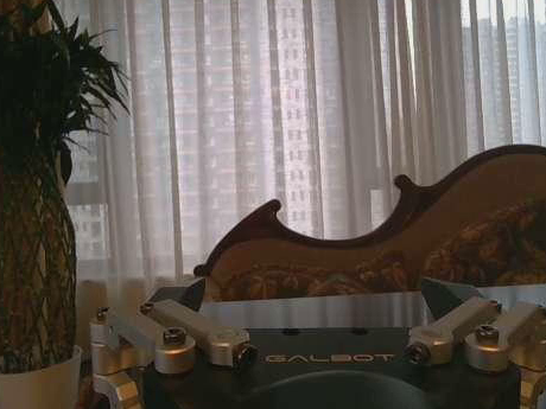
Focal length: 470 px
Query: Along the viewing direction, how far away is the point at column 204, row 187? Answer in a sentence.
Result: The point at column 204, row 187 sits 100.0 in from the camera.
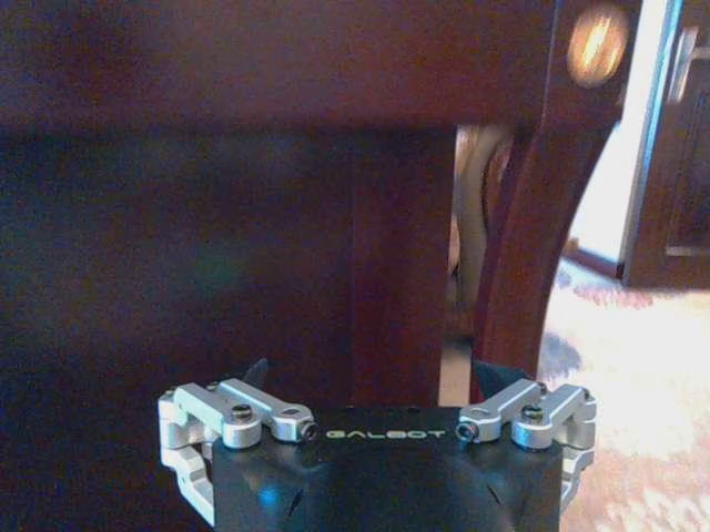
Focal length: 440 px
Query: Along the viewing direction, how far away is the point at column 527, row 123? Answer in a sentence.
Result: The point at column 527, row 123 sits 13.4 in from the camera.
